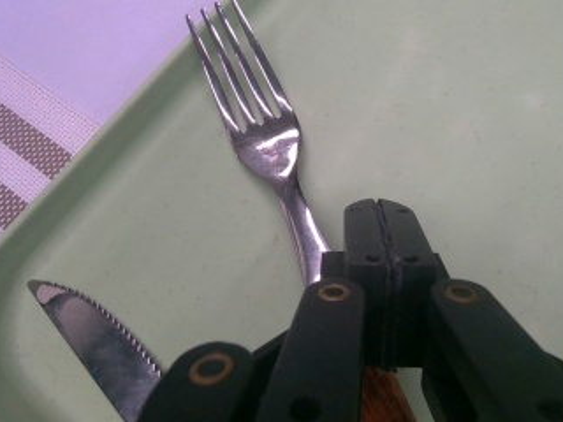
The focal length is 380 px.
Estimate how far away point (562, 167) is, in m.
0.127
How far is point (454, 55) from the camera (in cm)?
14.2
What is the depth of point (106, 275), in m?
0.122
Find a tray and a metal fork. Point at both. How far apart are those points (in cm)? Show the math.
Tray: at (500, 113), depth ~ 13.4 cm
Metal fork: at (264, 132), depth ~ 13.4 cm
Offset in the image plane ~ 8.3 cm
Depth offset = 13.4 - 13.4 = 0.0 cm
Distance = sqrt(offset in the image plane**2 + depth offset**2) = sqrt(8.3**2 + 0.0**2) = 8.3 cm
